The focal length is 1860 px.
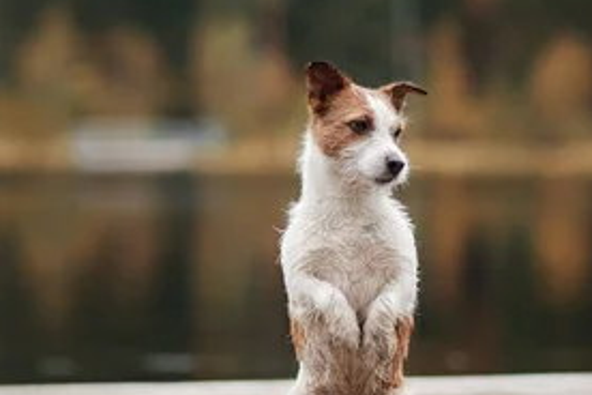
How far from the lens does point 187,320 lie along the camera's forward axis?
18.0 m

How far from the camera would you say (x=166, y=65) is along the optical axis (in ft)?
162

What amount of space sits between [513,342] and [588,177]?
89.4 ft

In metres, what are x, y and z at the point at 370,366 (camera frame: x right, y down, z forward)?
(0.20, 0.46, 5.11)

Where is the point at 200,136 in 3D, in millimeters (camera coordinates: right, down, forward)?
(-2428, -1560, 47625)

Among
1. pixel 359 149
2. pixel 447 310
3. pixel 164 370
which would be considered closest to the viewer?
pixel 359 149

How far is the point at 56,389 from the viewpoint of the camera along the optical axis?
7.55 meters

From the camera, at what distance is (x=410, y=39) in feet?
160

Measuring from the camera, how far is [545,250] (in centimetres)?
2424

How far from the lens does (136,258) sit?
23.5 metres

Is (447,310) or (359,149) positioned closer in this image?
(359,149)

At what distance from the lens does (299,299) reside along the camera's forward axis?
5119mm

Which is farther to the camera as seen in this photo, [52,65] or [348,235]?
[52,65]

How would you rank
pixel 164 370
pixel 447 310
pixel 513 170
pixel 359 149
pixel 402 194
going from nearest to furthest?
pixel 359 149 → pixel 164 370 → pixel 447 310 → pixel 402 194 → pixel 513 170

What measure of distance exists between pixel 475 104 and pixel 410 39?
3471mm

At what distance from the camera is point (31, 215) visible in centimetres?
3098

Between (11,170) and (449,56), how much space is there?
11.6 m

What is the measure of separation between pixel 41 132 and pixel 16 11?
4.68 meters

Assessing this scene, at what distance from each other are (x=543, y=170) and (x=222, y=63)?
27.2ft

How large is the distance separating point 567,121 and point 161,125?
11203 millimetres

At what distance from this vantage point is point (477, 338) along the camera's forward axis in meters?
16.7

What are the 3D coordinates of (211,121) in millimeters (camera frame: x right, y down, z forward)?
(-2087, -1880, 46090)

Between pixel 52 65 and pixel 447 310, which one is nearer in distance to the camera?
pixel 447 310
